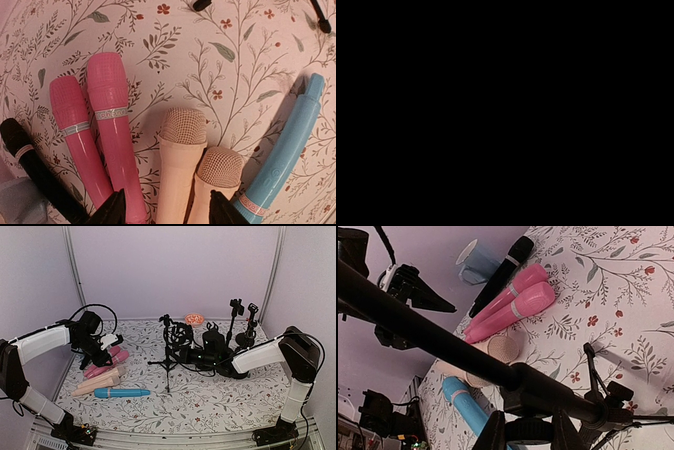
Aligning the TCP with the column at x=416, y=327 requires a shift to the left.
